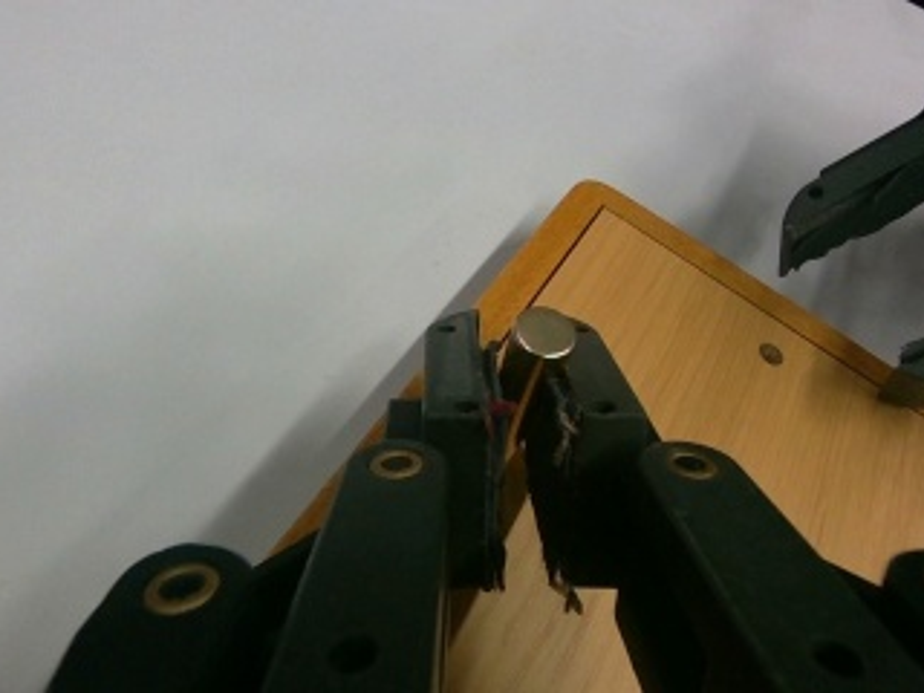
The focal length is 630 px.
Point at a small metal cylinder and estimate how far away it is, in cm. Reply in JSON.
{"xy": [544, 336], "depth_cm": 8.8}
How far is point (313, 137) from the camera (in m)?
0.17
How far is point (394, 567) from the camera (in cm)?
5.3
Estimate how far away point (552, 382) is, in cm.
8.4
